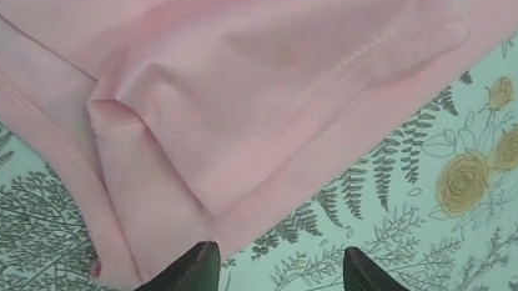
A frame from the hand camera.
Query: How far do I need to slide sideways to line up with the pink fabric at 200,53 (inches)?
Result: 1.1 to the left
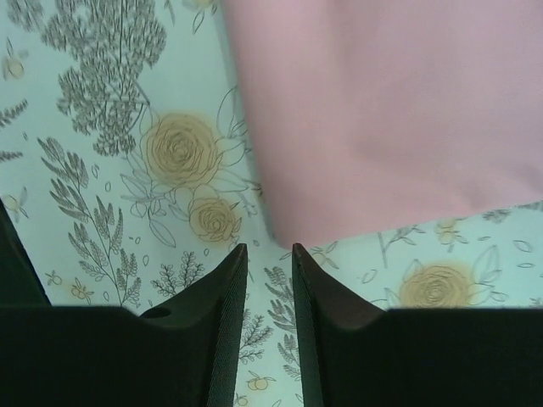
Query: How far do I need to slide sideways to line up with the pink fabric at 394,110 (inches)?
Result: 2.5 to the right
